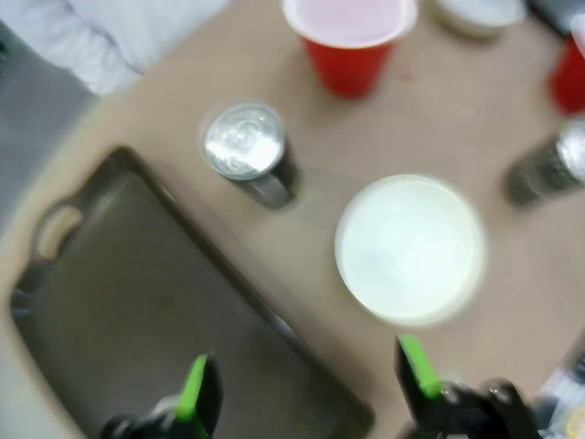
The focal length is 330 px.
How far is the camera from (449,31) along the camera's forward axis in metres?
0.31

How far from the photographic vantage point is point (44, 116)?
123.6 centimetres

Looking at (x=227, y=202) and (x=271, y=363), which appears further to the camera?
(x=227, y=202)

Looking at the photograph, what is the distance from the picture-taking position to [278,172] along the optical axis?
21.4cm

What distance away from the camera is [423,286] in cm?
23.9

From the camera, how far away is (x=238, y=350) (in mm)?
290

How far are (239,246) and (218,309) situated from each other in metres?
0.06

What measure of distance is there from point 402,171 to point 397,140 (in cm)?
3.2

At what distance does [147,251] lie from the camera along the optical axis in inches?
12.38

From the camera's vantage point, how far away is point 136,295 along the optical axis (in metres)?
0.31

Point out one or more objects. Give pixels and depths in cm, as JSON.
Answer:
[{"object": "bowl", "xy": [409, 249], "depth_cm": 24.5}, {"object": "can", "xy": [245, 150], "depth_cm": 19.8}]

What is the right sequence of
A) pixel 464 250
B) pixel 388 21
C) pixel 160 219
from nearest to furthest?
pixel 388 21, pixel 464 250, pixel 160 219

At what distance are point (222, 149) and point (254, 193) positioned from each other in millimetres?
46

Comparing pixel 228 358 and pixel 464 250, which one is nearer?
pixel 464 250

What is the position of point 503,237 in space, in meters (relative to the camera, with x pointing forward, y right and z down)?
(0.275, 0.203, 0.012)

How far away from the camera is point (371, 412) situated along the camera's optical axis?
9.70 inches

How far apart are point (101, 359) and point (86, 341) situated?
29 millimetres

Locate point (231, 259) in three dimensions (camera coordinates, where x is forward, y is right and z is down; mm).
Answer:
(306, -57, 32)
